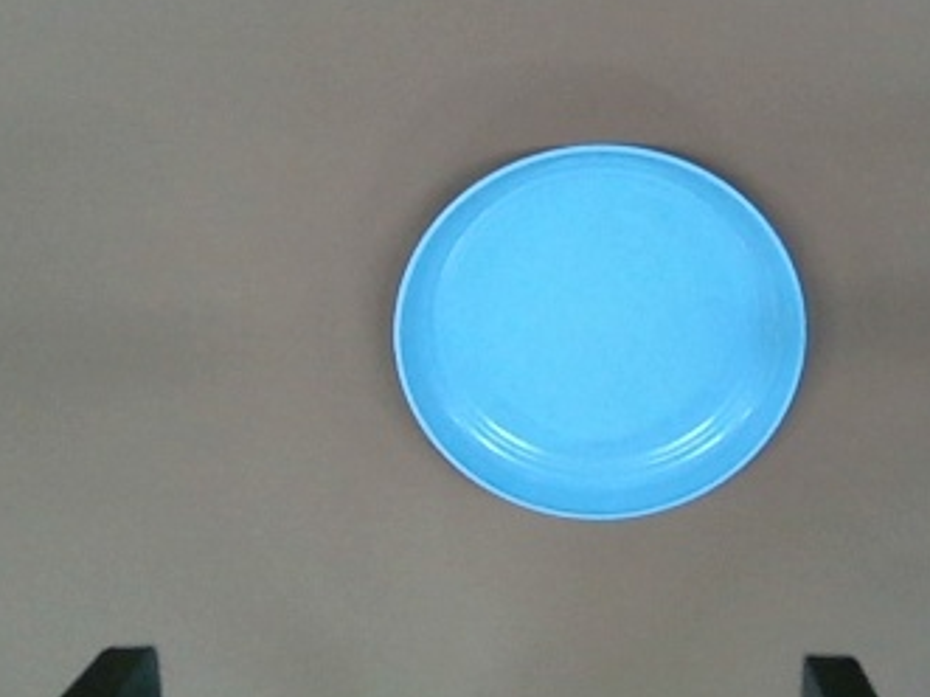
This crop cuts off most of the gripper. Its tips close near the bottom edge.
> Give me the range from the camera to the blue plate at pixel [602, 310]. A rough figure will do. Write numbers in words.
fifty-four centimetres
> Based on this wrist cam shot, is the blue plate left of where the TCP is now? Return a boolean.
false
